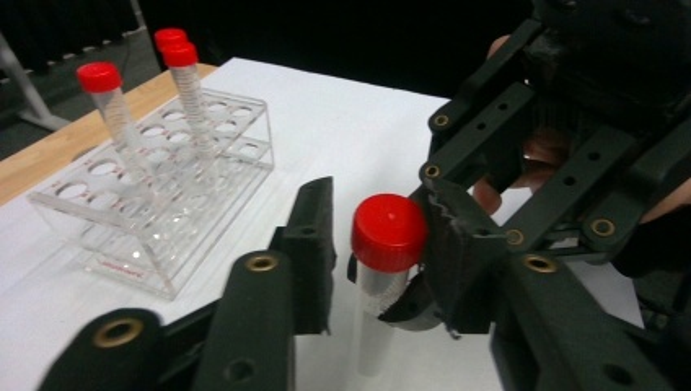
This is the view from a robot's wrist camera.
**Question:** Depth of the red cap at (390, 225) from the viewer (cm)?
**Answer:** 9.5 cm.

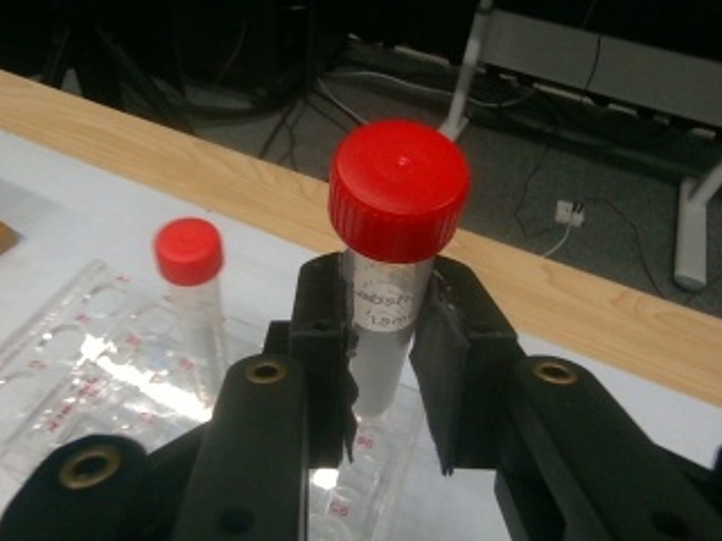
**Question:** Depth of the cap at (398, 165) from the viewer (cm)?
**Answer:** 6.1 cm.

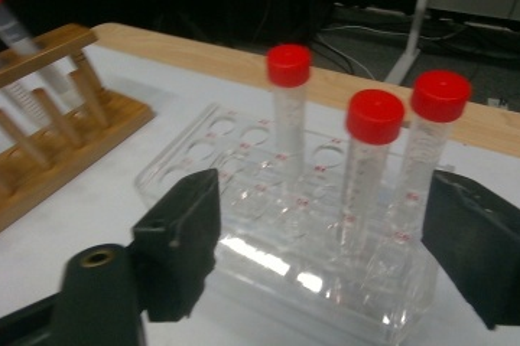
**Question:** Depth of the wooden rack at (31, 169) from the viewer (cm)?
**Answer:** 26.0 cm.

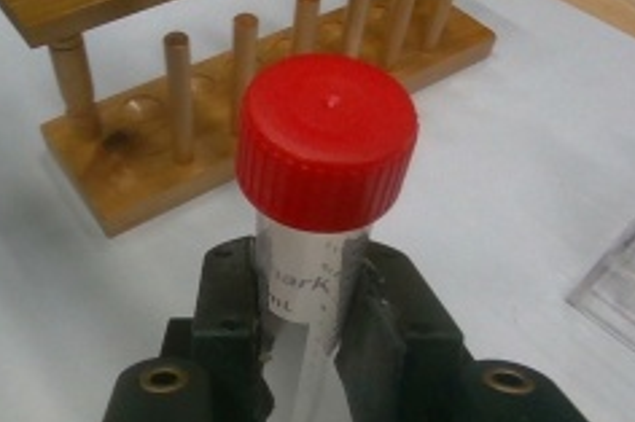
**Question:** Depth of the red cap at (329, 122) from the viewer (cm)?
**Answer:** 5.4 cm.

